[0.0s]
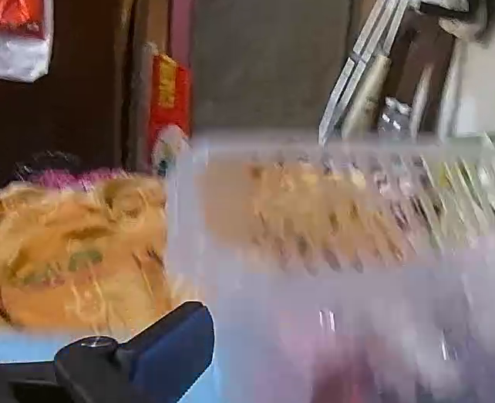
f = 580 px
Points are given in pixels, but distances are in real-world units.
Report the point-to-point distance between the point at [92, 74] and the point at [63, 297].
Roughly 5.3ft
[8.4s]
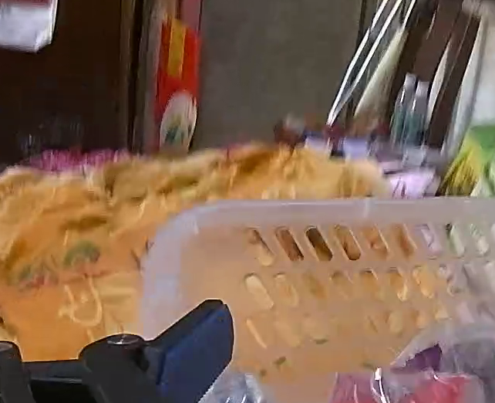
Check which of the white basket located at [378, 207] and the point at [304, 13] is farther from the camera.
The point at [304, 13]
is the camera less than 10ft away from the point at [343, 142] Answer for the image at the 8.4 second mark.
Yes
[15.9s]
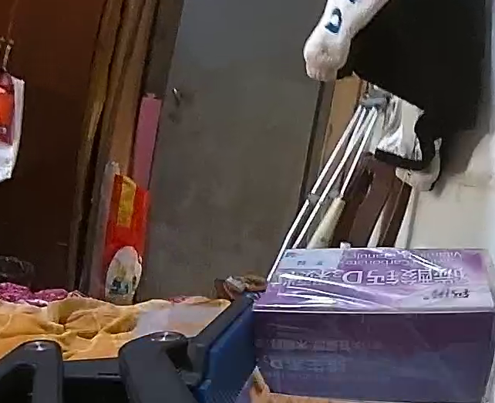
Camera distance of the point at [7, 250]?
Roughly 7.7ft
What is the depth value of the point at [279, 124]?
Roughly 9.2ft
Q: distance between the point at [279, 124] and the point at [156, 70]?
Roughly 2.2ft
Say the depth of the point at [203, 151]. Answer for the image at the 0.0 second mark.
Roughly 1.1ft
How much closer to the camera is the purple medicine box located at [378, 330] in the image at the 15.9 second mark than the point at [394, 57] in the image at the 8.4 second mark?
5.3ft
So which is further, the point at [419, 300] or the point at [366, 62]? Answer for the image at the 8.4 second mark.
The point at [366, 62]
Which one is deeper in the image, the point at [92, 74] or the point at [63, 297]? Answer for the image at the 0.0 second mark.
The point at [92, 74]
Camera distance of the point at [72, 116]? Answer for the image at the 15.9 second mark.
Roughly 7.6ft
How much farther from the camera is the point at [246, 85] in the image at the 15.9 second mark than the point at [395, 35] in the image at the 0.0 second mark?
3.2ft
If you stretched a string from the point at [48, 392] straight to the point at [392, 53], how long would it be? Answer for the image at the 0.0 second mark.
Roughly 6.1ft
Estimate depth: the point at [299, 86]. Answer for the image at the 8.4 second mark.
Roughly 8.8ft
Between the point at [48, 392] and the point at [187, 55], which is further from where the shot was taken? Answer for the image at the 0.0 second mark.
The point at [187, 55]
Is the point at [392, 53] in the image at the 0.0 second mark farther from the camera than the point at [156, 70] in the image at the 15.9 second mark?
No
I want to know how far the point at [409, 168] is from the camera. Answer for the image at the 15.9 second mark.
Roughly 4.9ft
